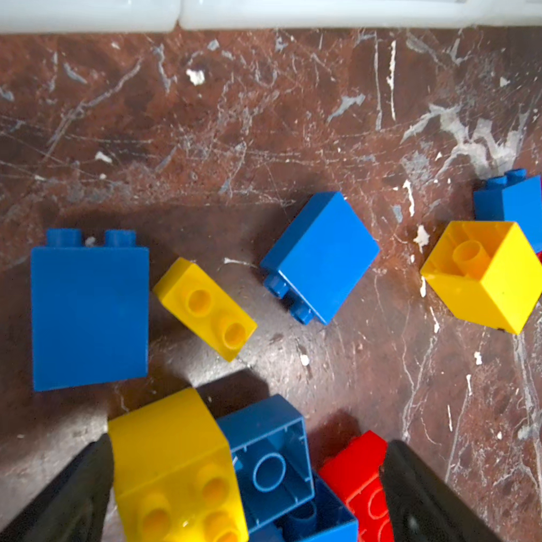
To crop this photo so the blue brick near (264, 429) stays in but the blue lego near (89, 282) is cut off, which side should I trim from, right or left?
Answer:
left
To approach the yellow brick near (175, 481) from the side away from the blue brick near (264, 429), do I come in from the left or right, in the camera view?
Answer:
left
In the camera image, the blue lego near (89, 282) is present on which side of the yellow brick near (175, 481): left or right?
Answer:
left
